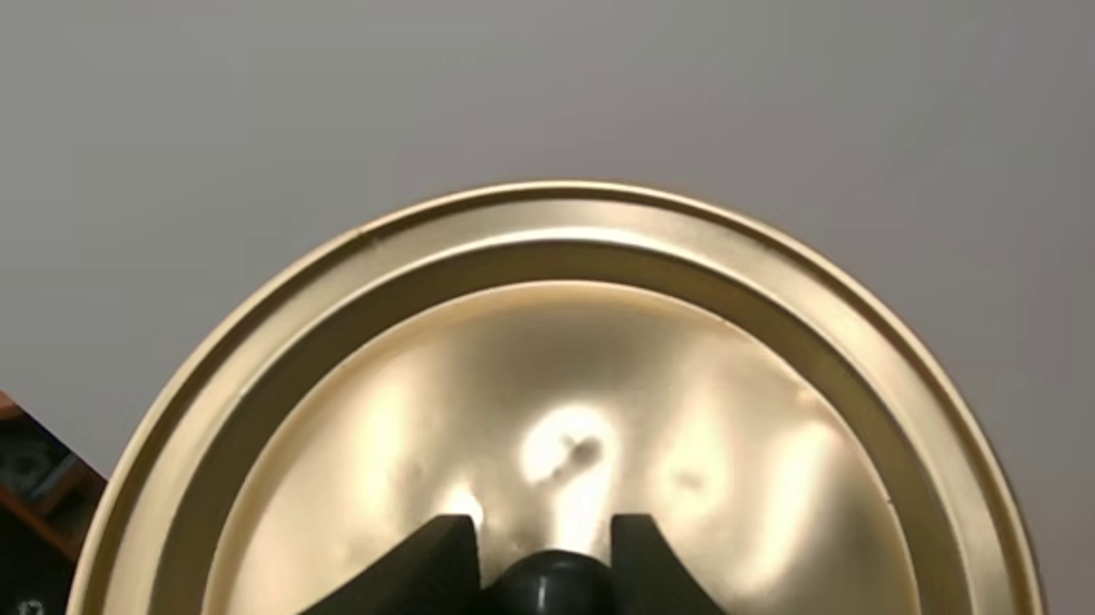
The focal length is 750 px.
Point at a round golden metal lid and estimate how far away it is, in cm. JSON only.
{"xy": [537, 360], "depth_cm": 15.7}
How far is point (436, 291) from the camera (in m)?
0.159
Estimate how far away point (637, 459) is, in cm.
15.1
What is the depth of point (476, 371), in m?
0.157
